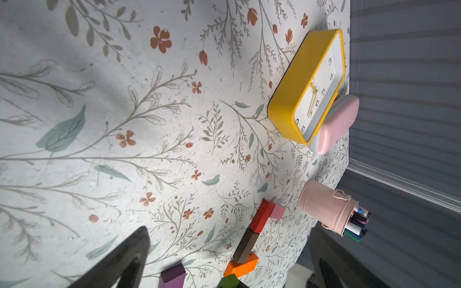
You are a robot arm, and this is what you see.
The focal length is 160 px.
1. How far past the fingertips, in the pointing direction, is the dark brown block seen at <244, 249> (cm)?
Roughly 12.2 centimeters ahead of the tips.
2. How big is the gap between the gripper tips and the long orange block seen at <239, 269> (cm)?
Close to 27.7 centimeters.
3. In the image from the wrist camera, what shift lines the gripper up on the purple block seen at <173, 275> (cm)?
Translate 7.0 centimeters to the left and 14.0 centimeters down.
4. If the gripper moves 7.4 centimeters in the direction it points, is it still short of the pink block seen at <279, 210>, or not? (yes/no)
yes
5. alignment move for the dark brown block seen at <244, 249> (cm)?
2.6 centimeters to the right and 21.0 centimeters down, then it's aligned.
6. left or right of the jaws: the pink block seen at <279, 210>
Confirmed: right.
